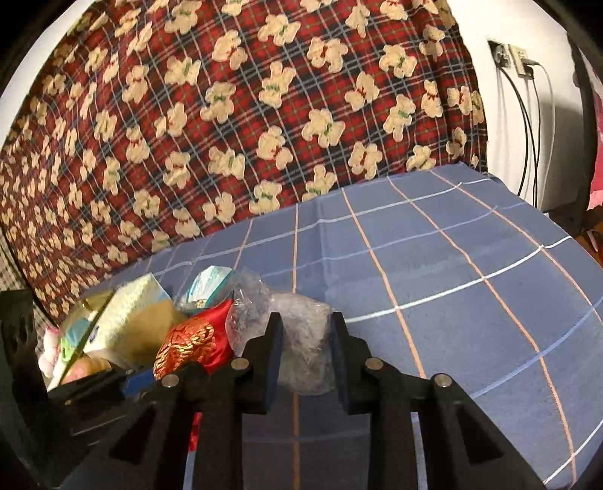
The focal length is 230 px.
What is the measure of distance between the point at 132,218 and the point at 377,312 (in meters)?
0.515

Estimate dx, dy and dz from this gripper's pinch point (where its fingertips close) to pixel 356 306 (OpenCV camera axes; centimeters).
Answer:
(4.3, 0.4, 6.2)

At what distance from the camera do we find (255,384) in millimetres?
69

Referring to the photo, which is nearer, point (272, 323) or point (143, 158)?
point (272, 323)

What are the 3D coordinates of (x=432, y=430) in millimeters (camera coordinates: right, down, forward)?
(40, 53, 49)

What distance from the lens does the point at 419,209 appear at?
282 millimetres

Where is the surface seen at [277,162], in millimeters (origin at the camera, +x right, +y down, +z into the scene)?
(-49, -174, 390)

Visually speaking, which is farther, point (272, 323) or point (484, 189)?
point (484, 189)

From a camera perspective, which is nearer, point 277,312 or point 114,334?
point 277,312

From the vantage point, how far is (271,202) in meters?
0.435

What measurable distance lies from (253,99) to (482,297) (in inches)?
16.42

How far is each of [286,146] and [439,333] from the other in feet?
1.195

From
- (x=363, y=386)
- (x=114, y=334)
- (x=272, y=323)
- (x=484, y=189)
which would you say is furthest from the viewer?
(x=484, y=189)

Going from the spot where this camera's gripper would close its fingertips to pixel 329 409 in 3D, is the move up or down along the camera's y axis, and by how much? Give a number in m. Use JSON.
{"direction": "down", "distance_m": 0.061}

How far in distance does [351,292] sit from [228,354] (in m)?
0.119

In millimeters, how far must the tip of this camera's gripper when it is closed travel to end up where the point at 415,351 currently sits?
82

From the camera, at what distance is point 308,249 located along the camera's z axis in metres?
0.289

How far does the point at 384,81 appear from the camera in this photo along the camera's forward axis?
0.976 feet

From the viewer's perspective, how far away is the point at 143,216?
41.0 cm

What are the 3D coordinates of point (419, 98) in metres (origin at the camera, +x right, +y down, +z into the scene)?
(0.210, -0.293, 0.308)

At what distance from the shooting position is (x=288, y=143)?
36.9 centimetres

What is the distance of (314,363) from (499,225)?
0.257m

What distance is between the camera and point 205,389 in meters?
0.065

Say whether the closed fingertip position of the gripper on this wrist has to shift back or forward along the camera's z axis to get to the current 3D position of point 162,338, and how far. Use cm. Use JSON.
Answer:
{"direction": "forward", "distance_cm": 4.8}

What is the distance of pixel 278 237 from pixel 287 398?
9.50 inches

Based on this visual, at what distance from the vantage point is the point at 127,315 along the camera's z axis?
204 mm

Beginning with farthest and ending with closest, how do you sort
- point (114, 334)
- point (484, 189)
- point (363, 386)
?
point (484, 189)
point (114, 334)
point (363, 386)
